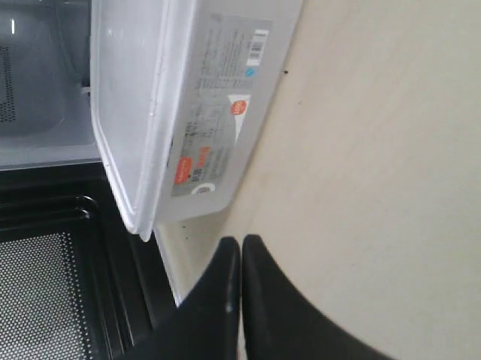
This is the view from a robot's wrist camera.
**From where this photo was taken, how far away is the container near (217,97)? Answer in a sentence.**
From where the picture was taken, the container near (217,97) is about 17.2 centimetres away.

**The microwave near (37,89) right of the gripper? Yes or no?**
No

**Tell me if the tool tip is pointed at the container near (217,97) with no more than 1.8 centimetres of miss. Yes or no?**
No

**The red-and-white label near (238,108) — how much sideways and how much up or down to line up? Answer in a sentence.**
Centering the claw on the red-and-white label near (238,108) means moving it 0.1 centimetres to the left and 3.6 centimetres up.

**What's the approach-axis offset to the red-and-white label near (238,108) from the fingertips? Answer in a sentence.**
The forward offset of the red-and-white label near (238,108) from the gripper's fingertips along the tool axis is 8.1 centimetres.

